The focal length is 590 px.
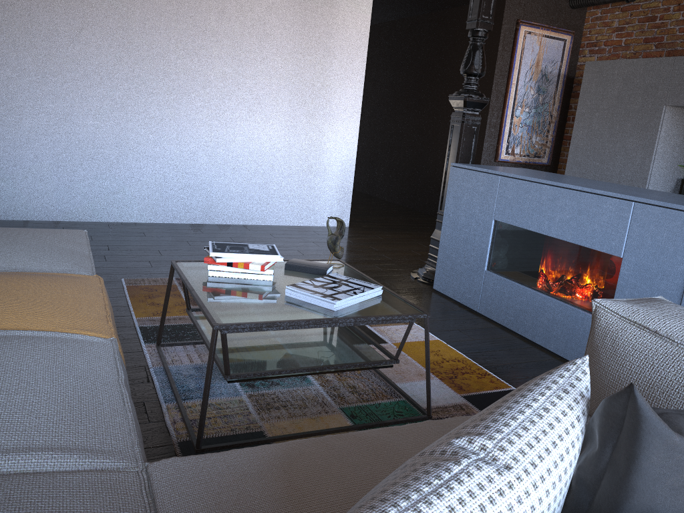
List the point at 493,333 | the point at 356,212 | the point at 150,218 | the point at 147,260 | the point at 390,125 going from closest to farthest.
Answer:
the point at 493,333 < the point at 147,260 < the point at 150,218 < the point at 356,212 < the point at 390,125

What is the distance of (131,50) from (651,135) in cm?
435

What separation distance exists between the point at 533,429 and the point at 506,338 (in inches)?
101

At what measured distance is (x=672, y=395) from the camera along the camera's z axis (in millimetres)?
1270

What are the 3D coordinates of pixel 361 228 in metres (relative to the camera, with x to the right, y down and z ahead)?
(0.19, -0.31, 5.90)

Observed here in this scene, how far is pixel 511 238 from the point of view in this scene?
3.25 meters

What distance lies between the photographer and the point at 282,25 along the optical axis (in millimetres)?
5171

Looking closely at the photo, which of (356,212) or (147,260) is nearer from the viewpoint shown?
(147,260)

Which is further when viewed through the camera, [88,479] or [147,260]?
[147,260]

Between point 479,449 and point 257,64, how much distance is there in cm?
499

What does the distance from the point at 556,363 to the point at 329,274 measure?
4.24ft

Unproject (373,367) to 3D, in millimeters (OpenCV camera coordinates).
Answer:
(112, 377, 2094)

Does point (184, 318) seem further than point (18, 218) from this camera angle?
No

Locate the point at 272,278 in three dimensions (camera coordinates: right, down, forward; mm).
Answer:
(-268, 71, 2270)

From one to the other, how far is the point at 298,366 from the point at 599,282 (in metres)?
1.53

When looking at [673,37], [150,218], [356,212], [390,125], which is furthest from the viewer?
[390,125]

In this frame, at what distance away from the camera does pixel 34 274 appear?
211 centimetres

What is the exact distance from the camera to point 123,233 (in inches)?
182

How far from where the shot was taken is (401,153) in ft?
26.0

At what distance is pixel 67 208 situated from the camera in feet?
15.8

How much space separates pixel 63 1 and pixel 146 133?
1.12m

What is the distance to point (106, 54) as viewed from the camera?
4.66 meters

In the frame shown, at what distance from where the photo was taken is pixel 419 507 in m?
0.54
